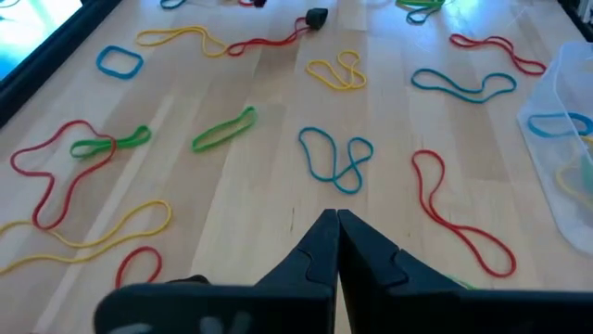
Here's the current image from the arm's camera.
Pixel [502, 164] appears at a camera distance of 30.5 cm.
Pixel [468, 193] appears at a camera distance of 28.4 cm.
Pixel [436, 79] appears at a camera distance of 38.1 cm.
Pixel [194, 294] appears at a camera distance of 3.5 cm.
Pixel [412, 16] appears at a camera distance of 46.8 cm.
